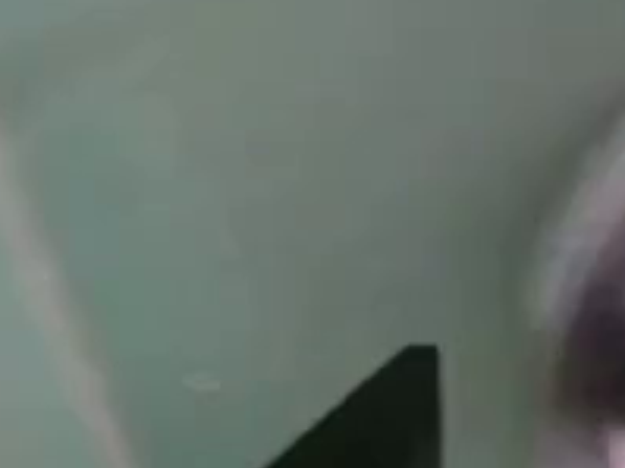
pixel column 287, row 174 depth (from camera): 14.9 cm
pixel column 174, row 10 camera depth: 14.6 cm
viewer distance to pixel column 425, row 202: 14.7 cm
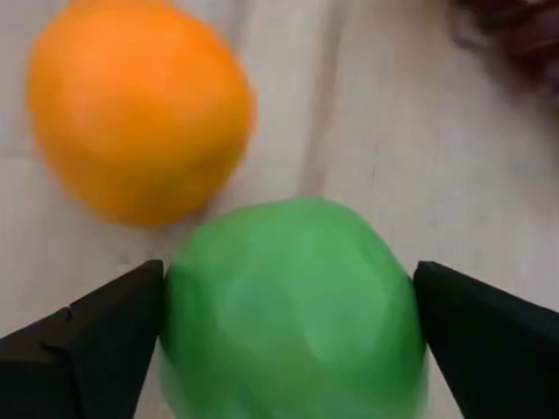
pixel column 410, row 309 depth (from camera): 9.1 cm
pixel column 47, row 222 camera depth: 13.1 cm
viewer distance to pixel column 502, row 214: 16.3 cm
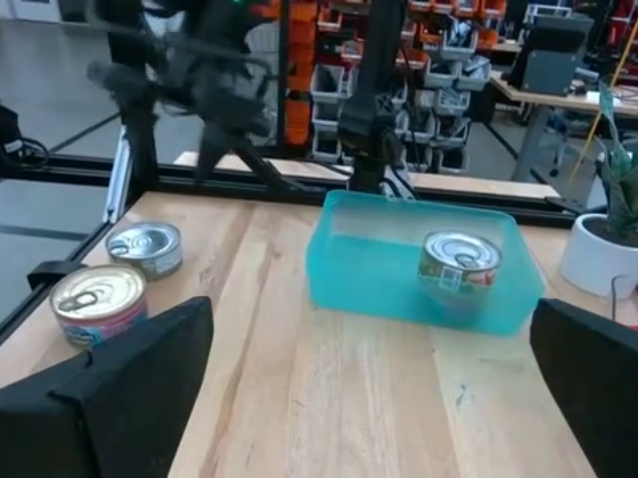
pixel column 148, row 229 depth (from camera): 54.0 cm
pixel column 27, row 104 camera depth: 329.5 cm
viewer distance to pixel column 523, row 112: 368.2 cm
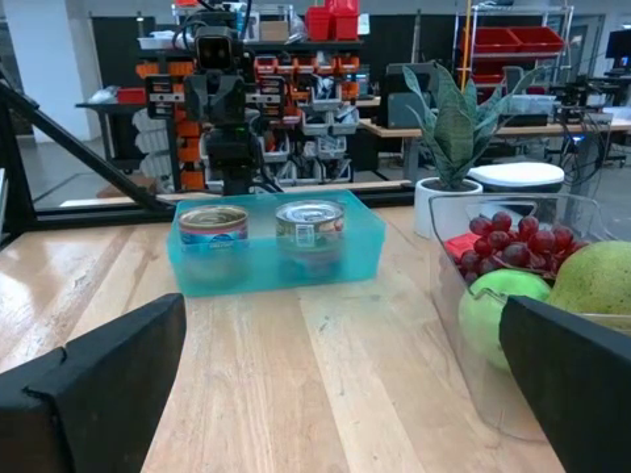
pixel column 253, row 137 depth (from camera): 69.3 cm
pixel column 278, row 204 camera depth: 63.9 cm
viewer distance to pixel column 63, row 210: 73.0 cm
